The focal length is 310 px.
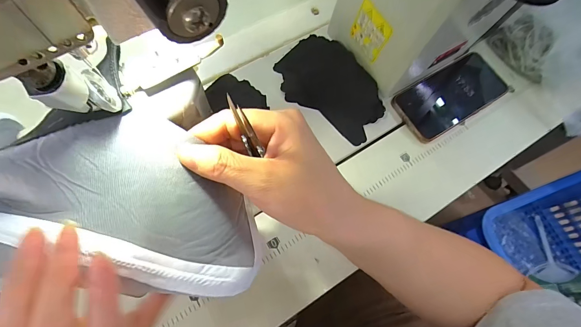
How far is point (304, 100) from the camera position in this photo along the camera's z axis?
0.403 meters

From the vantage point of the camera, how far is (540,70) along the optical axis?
42.5 cm

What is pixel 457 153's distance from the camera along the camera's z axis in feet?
1.287

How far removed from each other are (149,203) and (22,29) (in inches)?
4.50

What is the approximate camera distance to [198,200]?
0.659 ft

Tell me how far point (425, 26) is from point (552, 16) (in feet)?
0.876

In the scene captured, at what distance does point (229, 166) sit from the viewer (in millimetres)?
185

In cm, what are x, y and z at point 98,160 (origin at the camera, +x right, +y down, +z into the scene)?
(-12.2, -0.2, 19.7)

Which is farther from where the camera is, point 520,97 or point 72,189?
point 520,97

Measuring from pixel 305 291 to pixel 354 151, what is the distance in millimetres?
180

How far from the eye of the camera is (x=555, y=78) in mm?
415

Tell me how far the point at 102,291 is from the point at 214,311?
0.616ft

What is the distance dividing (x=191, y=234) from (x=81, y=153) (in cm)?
8.5

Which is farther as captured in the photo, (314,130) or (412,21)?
(314,130)

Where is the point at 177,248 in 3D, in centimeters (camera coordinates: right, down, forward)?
(-7.1, 5.3, 19.4)

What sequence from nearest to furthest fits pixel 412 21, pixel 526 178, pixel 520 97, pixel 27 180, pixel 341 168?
1. pixel 27 180
2. pixel 412 21
3. pixel 341 168
4. pixel 520 97
5. pixel 526 178

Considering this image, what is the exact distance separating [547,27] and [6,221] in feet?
2.029

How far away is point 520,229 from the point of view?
847mm

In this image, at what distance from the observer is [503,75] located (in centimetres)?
43.9

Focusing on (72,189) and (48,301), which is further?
(72,189)

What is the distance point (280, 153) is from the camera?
19.2 centimetres

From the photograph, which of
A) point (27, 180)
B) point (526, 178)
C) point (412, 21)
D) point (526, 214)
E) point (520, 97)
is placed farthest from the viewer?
point (526, 178)

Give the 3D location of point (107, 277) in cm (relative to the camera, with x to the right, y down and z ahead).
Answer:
(-9.5, 5.9, 16.1)
